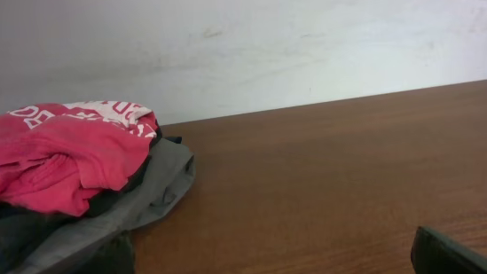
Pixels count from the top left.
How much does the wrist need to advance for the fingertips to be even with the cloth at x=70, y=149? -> Ignoring sideways offset, the cloth at x=70, y=149 is ahead of the fingertips along the tool axis by 187 mm.
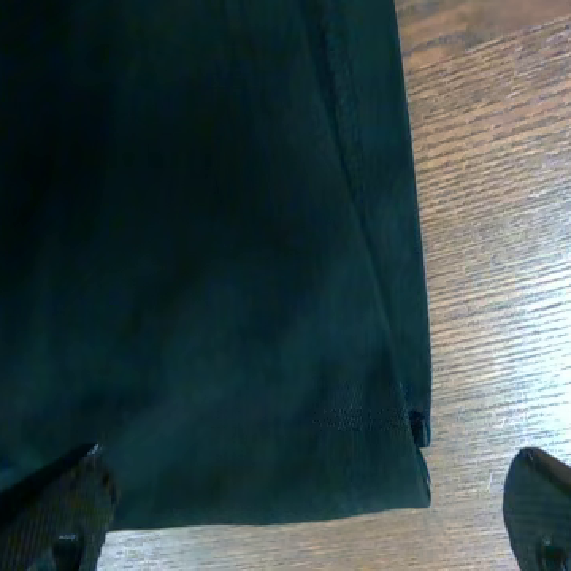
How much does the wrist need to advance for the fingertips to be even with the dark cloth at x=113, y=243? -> Ignoring sideways offset, the dark cloth at x=113, y=243 is ahead of the fingertips along the tool axis by 83 mm.
